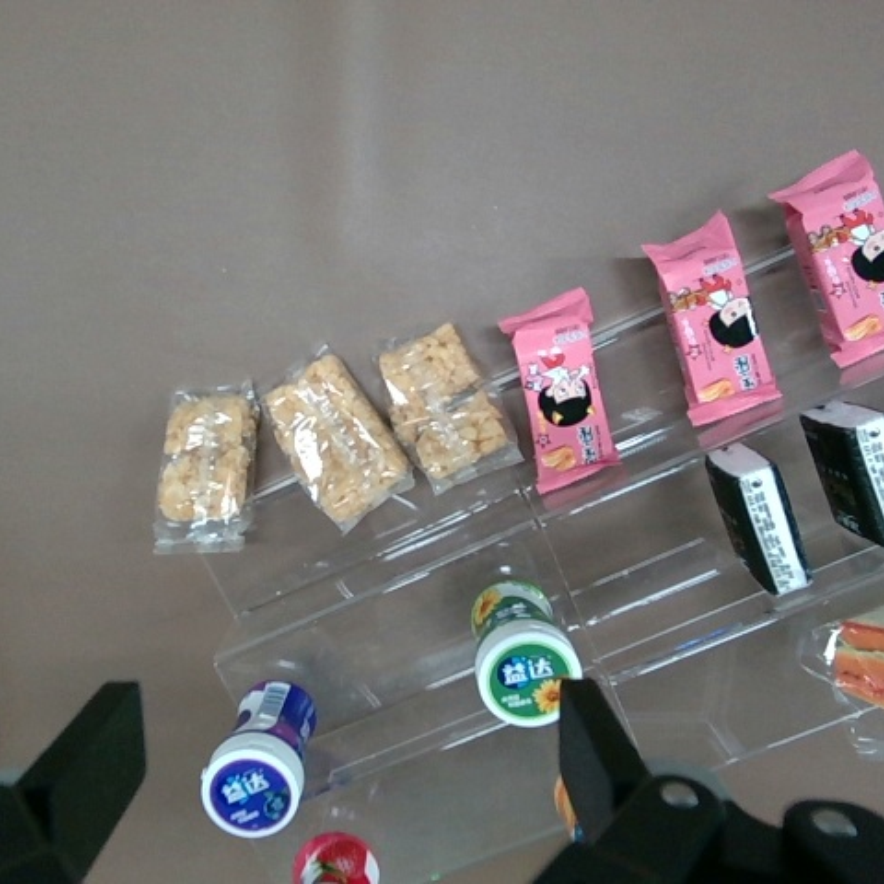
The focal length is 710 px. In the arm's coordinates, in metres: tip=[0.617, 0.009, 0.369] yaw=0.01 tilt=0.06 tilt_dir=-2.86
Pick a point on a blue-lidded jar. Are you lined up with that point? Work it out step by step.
Blue-lidded jar: at (253, 778)
Going straight down, the gripper lands at: (418, 451)
Gap right in the image ≈ -0.089 m
Gap up in the image ≈ -0.160 m
Image right, in the arm's axes = (cos(yaw), sin(yaw)) = (cos(0.01), sin(0.01)) = (1.000, 0.010)
Image up, in the arm's axes = (-sin(yaw), cos(yaw)) = (-0.010, 1.000)
Move = gap right × image right + gap up × image up = -0.089 × (1.000, 0.010) + (-0.160) × (-0.010, 1.000) = (-0.087, -0.161) m
Goal = tip + move = (0.617, 0.009) + (-0.087, -0.161) = (0.530, -0.152) m
Length of the move = √((-0.087)² + (-0.161)²) = 0.183 m
Lined up (within 0.02 m)? 0.183 ≥ 0.02, so no
